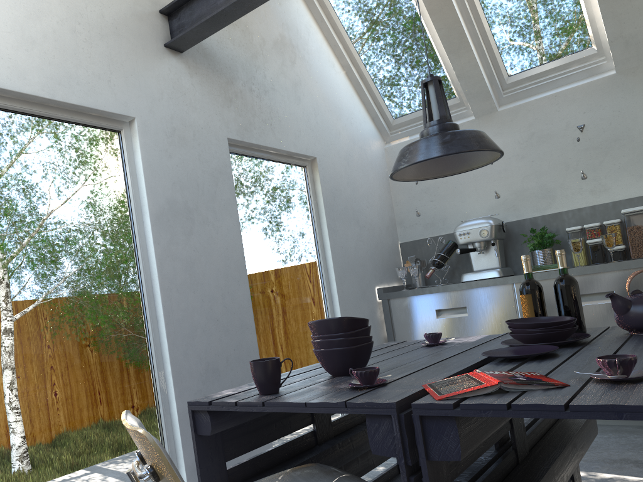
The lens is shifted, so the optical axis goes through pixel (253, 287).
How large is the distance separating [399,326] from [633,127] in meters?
2.14

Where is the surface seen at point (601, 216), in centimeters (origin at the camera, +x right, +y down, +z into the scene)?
(251, -51, 395)

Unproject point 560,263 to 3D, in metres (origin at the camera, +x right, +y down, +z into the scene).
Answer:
(1.24, -0.10, 2.22)

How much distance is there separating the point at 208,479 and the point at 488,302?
287cm

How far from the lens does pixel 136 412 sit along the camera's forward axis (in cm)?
269

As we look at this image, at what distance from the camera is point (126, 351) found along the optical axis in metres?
2.70

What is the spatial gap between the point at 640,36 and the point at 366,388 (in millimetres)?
3579

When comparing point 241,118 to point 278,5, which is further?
point 278,5

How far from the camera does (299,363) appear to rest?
3.72 meters

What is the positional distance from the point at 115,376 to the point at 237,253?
1.07 metres

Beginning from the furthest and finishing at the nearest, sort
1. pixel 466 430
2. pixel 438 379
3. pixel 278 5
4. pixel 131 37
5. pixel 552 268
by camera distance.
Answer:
pixel 278 5, pixel 552 268, pixel 131 37, pixel 438 379, pixel 466 430

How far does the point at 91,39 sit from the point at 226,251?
129 centimetres

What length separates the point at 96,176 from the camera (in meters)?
2.70

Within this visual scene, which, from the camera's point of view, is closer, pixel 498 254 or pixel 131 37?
pixel 131 37

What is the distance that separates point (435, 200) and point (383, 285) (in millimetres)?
881

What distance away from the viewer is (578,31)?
12.7ft

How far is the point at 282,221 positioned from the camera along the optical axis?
3.79m

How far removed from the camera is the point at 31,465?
2270mm

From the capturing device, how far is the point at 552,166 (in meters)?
4.14

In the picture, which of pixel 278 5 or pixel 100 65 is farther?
pixel 278 5

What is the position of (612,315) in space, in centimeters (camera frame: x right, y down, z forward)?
(228, 18, 349)

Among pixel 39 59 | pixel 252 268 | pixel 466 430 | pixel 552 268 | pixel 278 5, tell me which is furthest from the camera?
pixel 278 5

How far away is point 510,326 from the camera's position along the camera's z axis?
2.04 meters
